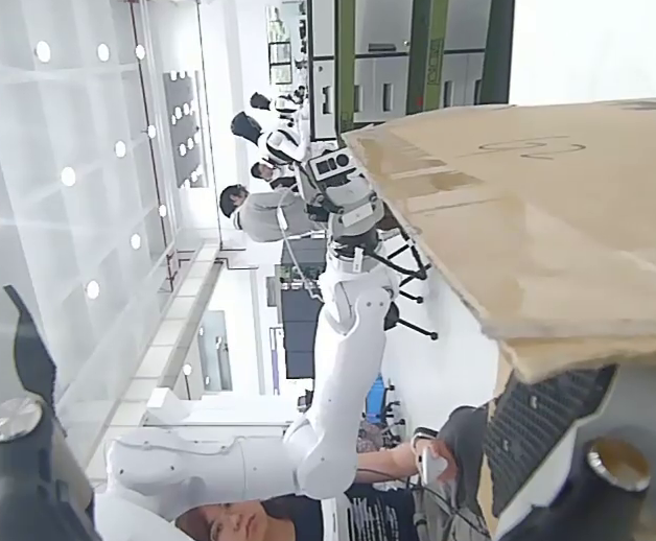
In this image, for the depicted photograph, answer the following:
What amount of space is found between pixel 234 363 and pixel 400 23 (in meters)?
5.404

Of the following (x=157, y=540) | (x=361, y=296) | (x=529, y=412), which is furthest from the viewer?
(x=361, y=296)

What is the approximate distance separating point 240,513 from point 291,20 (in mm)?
6336

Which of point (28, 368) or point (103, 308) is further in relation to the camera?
point (103, 308)

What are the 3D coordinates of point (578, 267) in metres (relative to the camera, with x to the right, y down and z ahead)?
(0.046, 0.000, 0.096)

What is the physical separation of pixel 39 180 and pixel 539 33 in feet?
19.037

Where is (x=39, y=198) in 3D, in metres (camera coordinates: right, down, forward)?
(-3.225, -0.785, 5.205)

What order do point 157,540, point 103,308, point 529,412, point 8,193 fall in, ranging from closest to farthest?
point 529,412 < point 157,540 < point 8,193 < point 103,308

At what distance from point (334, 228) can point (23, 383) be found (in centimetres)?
54.0

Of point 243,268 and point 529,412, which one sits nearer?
point 529,412

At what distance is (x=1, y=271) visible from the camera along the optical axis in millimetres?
4773

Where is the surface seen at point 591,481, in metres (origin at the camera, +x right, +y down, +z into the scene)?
(0.036, 0.029, 0.071)

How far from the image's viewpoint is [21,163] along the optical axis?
4.975 m

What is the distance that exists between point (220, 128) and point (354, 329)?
6566mm

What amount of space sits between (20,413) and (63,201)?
20.704 ft

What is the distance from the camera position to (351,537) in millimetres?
1123

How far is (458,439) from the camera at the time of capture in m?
1.010

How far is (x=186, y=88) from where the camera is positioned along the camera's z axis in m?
6.812

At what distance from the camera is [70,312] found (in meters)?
5.585

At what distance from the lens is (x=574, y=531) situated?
66 millimetres

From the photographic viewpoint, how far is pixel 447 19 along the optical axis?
6.255ft

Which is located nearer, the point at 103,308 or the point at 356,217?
the point at 356,217

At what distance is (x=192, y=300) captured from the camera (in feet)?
22.177
